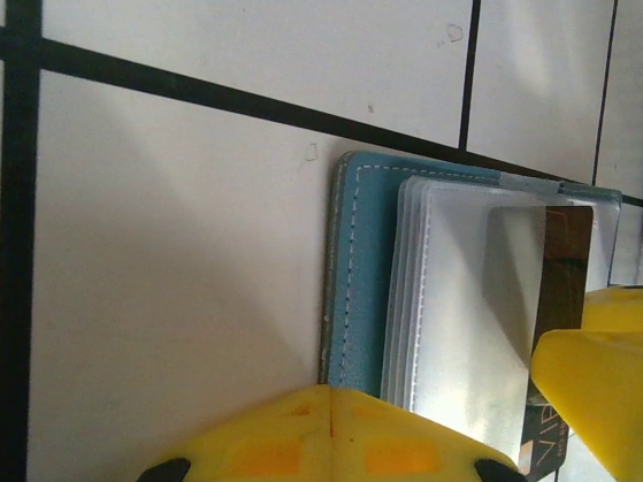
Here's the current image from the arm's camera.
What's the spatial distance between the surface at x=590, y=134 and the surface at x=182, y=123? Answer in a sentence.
Measured point to point, the surface at x=590, y=134 and the surface at x=182, y=123 are 17.0 centimetres apart.
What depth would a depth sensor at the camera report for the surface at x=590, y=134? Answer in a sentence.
From the viewpoint of this photo, the surface at x=590, y=134 is 18.0 centimetres away.
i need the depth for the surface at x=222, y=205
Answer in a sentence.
Along the camera's viewing axis, the surface at x=222, y=205 is 7.7 centimetres out.
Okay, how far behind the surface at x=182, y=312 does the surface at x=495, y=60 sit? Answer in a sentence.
The surface at x=495, y=60 is farther from the camera than the surface at x=182, y=312 by 5.4 centimetres.
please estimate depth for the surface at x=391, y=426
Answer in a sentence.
The surface at x=391, y=426 lies at roughly 7.4 centimetres from the camera.
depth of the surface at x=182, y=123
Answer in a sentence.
The surface at x=182, y=123 is at a depth of 7.1 centimetres.
